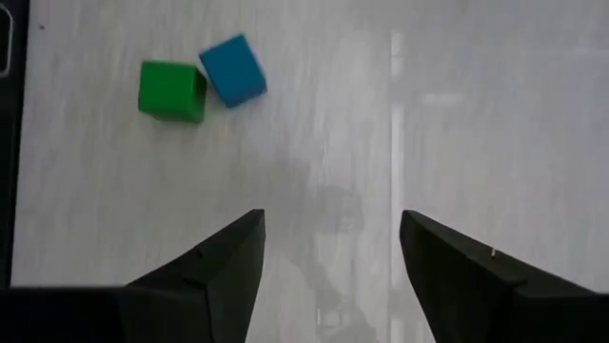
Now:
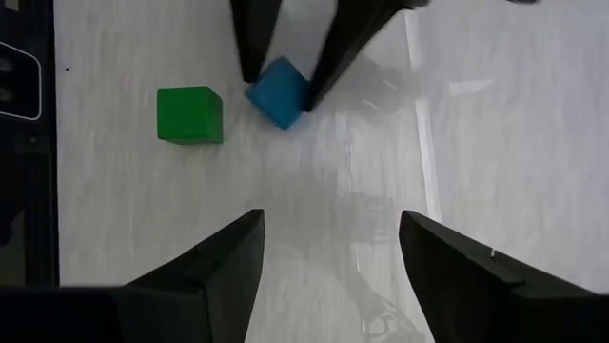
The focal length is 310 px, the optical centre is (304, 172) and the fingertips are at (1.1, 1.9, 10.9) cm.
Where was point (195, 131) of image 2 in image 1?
[178, 108]
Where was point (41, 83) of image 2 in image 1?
[12, 36]
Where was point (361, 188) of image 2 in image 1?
[331, 180]
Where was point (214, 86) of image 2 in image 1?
[198, 65]
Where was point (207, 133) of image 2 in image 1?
[190, 112]
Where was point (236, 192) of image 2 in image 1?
[210, 174]
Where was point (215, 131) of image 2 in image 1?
[197, 111]
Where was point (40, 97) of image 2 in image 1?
[9, 51]
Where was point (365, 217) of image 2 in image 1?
[332, 208]
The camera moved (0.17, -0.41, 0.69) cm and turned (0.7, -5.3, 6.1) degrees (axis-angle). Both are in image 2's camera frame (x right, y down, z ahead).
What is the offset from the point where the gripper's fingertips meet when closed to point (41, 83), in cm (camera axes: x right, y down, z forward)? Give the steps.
Same point in image 1: (12, 36)
Lens distortion: small, but the point shifts too little to triangulate reliably
Depth by eye: about 20.2 cm
Right of the camera: about -17.4 cm
Down from the camera: about -5.9 cm
Offset = (right, down, depth) - fingertips = (-17.4, -5.9, 20.2) - (1.1, 1.9, 10.9) = (-18.5, -7.8, 9.3) cm
Between the fingers? no
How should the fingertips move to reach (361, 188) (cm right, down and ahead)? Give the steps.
Same point in image 1: (331, 180)
Lens distortion: small
Without the rotation = (331, 180) rotated by (-0.7, 5.3, -6.1) degrees = (361, 179)
Disparity in y = 179 - 188 = -9 px, too small to triangulate
Depth by eye: about 20.3 cm
Right of the camera = (x - centre x) * depth / focal length = (361 - 304) * 20.3 / 310 = 3.7 cm
Down from the camera = (y - centre y) * depth / focal length = (188 - 172) * 20.3 / 310 = 1.0 cm
Offset = (right, down, depth) - fingertips = (3.7, 1.0, 20.3) - (1.1, 1.9, 10.9) = (2.6, -0.9, 9.4) cm
Between the fingers? no
